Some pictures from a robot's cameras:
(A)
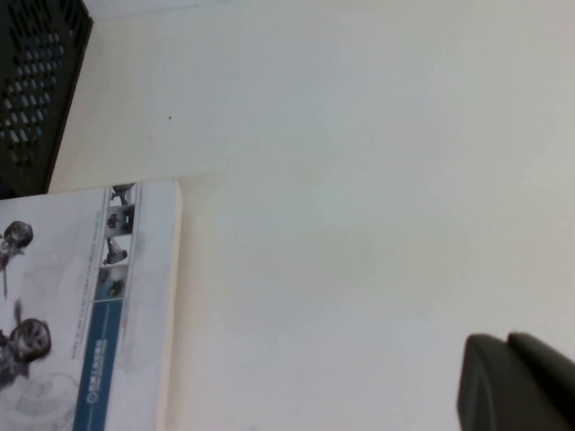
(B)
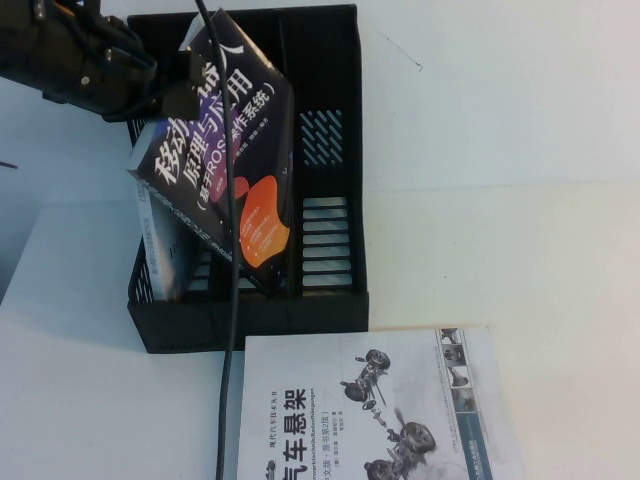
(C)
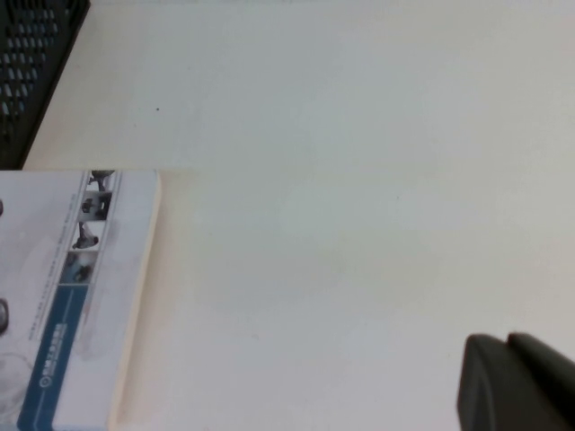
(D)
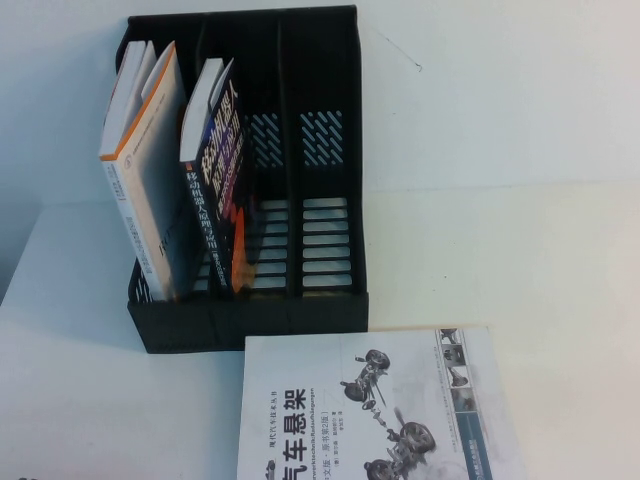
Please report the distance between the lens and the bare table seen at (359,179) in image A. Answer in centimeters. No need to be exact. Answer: 42 cm
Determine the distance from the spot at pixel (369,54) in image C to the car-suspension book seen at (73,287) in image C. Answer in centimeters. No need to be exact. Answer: 34 cm
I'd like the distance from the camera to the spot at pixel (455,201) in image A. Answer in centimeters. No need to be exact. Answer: 40 cm
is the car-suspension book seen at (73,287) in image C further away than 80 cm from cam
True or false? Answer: False
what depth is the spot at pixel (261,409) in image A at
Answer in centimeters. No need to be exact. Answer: 34 cm
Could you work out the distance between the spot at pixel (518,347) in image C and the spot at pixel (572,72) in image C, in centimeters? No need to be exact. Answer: 48 cm
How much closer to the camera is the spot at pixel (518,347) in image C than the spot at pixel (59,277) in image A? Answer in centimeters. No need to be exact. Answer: 28 cm
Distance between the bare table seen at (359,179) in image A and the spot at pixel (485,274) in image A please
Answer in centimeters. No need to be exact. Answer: 12 cm
